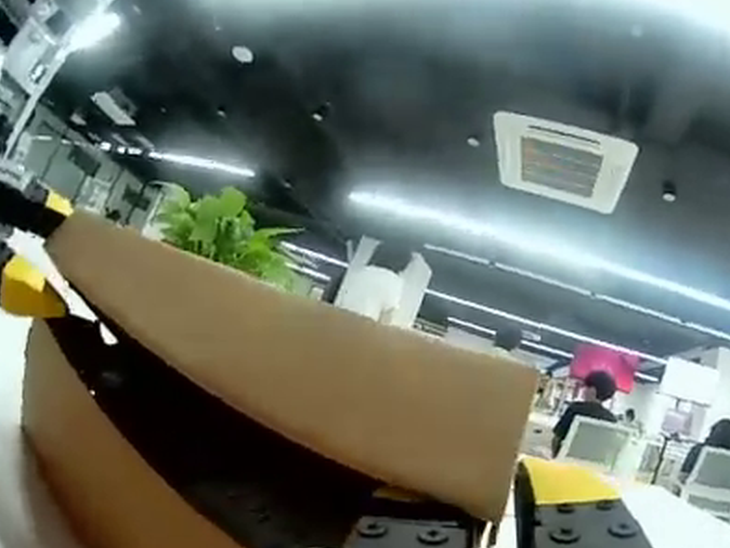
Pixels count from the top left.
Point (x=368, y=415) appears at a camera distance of 4 inches.
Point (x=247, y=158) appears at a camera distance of 179 inches.
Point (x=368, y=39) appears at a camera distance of 91 inches.
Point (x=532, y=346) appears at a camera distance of 178 inches.
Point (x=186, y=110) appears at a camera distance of 159 inches.
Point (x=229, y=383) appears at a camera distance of 4 inches.
